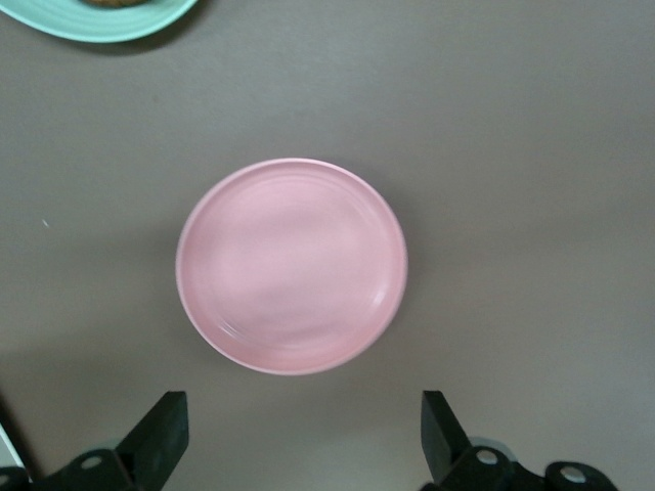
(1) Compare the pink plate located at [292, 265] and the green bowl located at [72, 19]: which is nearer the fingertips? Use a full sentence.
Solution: Considering the pink plate and the green bowl, the one nearest the gripper tips turns out to be the pink plate.
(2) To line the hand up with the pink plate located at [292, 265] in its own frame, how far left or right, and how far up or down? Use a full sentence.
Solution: The sideways and vertical offset from the gripper's axis to the pink plate located at [292, 265] is 0.026 m left and 0.030 m up.
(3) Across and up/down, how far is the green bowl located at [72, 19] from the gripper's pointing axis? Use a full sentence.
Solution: The alignment correction needed for the green bowl located at [72, 19] in the tool frame is 0.174 m left and 0.215 m up.
